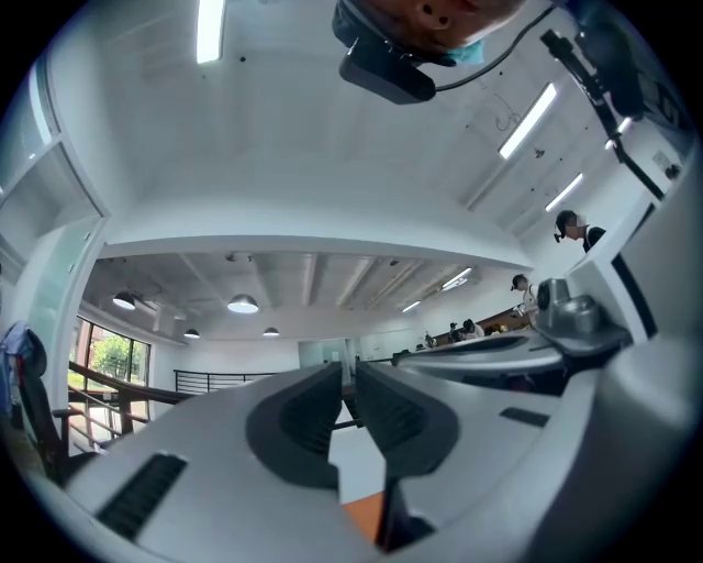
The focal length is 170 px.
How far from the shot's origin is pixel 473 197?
2.741 m

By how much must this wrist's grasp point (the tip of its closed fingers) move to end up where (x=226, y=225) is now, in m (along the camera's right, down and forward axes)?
(-1.064, -0.529, 1.076)

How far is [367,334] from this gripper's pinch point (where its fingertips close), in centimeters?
743.3

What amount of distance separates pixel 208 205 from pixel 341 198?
4.548 feet

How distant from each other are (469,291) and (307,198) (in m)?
6.388

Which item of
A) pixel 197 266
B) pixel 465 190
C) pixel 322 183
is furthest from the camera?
pixel 197 266

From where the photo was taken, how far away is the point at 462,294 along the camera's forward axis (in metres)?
5.671

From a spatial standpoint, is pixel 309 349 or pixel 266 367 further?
pixel 309 349

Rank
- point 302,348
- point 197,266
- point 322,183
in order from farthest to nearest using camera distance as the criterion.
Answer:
point 302,348 > point 197,266 > point 322,183

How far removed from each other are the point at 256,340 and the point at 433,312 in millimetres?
7449

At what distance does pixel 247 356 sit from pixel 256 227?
6113mm

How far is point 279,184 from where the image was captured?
159.4cm

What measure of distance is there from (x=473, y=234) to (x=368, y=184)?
2023 millimetres

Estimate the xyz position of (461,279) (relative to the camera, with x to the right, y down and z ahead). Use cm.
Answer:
(384.0, -5.6, 507.5)

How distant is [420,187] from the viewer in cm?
256.9

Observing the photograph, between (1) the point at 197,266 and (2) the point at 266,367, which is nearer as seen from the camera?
(1) the point at 197,266

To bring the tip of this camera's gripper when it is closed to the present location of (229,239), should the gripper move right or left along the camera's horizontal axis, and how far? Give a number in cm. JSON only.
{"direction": "left", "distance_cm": 102.2}

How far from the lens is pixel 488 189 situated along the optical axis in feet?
8.186

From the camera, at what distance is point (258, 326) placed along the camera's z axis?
5.887 meters

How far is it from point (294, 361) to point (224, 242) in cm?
596.1

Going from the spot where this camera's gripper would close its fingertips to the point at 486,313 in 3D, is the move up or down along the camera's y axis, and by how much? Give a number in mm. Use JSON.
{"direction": "down", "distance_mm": 1091}

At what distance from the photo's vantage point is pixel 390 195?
82.54 inches

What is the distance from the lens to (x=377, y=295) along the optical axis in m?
6.480

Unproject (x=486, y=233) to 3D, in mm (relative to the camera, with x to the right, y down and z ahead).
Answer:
(2733, -965, 2720)

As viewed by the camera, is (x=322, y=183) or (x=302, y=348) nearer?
(x=322, y=183)

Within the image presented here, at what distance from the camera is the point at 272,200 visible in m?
1.461

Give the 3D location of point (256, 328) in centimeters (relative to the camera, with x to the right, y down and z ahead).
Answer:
(-365.6, 182.5, 582.7)
